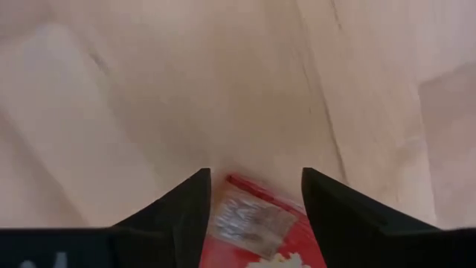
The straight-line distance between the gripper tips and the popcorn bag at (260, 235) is 3.6 cm.
